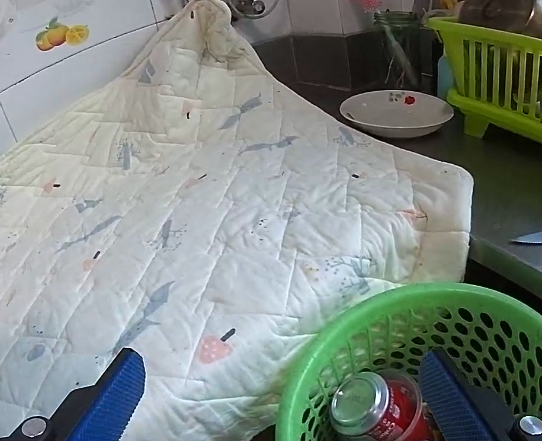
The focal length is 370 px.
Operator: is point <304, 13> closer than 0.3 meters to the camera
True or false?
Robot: False
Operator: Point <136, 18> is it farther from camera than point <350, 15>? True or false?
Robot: False
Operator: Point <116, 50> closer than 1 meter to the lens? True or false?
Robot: True
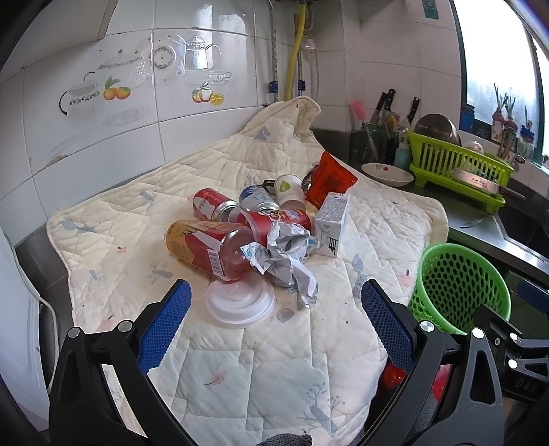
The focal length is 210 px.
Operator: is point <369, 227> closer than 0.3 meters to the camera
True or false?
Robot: False
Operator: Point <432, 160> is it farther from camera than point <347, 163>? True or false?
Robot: False
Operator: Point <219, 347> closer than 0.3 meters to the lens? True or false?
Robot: True
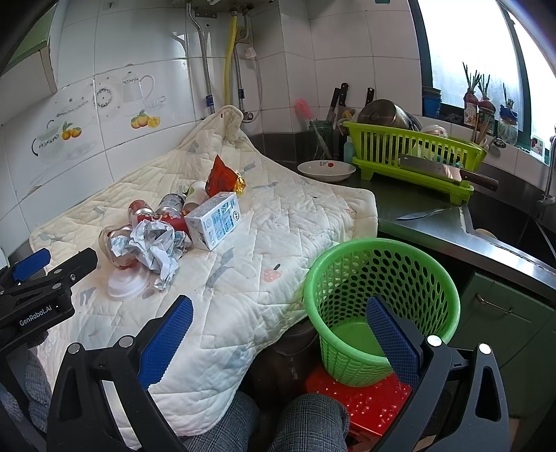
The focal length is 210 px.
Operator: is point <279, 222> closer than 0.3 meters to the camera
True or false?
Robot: False
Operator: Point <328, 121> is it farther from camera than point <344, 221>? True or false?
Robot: True
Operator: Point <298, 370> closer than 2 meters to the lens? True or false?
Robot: True
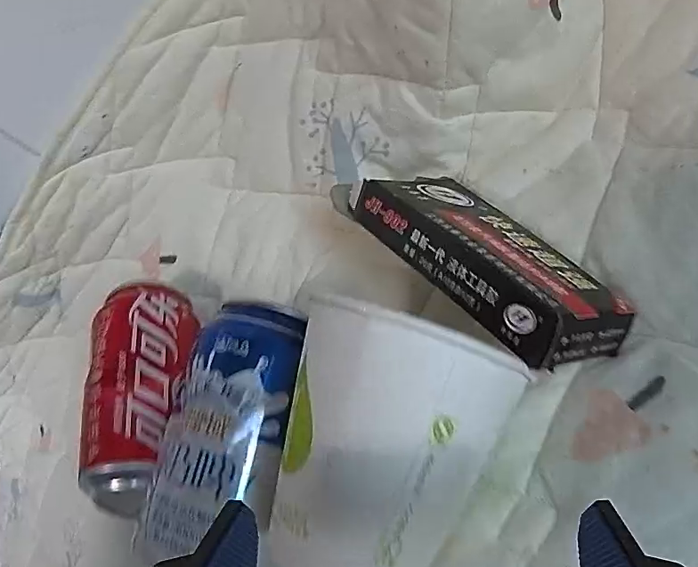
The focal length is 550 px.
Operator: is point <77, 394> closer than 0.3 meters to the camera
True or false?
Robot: False
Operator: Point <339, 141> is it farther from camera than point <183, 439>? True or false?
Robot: True
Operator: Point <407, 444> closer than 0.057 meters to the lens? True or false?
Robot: False
